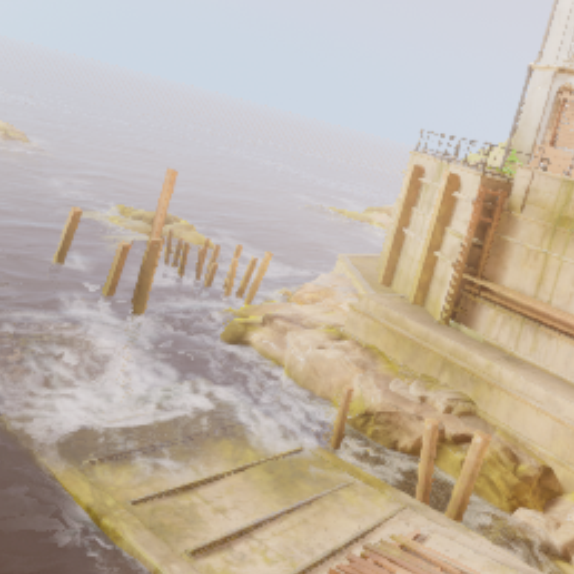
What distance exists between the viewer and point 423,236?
1082 inches

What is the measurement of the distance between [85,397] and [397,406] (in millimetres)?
8586

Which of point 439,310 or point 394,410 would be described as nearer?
point 394,410

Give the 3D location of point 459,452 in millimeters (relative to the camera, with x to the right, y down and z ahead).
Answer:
(4513, 4114, 20794)

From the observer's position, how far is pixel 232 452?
60.9 ft

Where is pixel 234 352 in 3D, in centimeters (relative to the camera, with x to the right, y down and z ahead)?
(-188, 199, 2550)

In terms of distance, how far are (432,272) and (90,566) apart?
1562 cm

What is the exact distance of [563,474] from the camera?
20272mm

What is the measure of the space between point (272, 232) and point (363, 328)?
29588 millimetres

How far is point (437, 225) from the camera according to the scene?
83.5 ft

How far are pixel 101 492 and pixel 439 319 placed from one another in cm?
1320

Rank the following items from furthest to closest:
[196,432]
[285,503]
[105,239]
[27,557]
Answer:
[105,239], [196,432], [285,503], [27,557]

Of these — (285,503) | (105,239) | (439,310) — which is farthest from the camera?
(105,239)

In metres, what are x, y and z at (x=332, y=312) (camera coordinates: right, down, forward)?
(1.68, 0.70, 28.61)

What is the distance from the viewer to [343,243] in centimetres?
5797

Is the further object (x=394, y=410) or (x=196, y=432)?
(x=394, y=410)

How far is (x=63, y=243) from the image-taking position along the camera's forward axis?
28008 mm

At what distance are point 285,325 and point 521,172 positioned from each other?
371 inches

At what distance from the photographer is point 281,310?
1116 inches

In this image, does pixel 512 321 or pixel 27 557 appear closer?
pixel 27 557

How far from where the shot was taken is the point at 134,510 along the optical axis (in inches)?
593

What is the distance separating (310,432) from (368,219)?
46755 millimetres

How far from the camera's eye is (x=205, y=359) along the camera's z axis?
2621 cm
